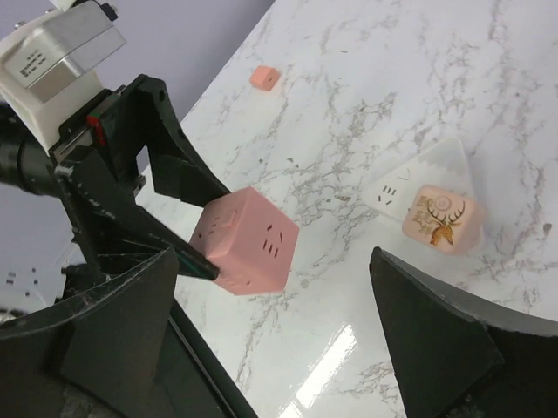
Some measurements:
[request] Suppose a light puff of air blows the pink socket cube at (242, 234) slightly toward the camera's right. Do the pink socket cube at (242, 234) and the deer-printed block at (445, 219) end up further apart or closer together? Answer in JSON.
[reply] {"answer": "closer together"}
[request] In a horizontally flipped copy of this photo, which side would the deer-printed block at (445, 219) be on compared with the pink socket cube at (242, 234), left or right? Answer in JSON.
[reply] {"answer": "left"}
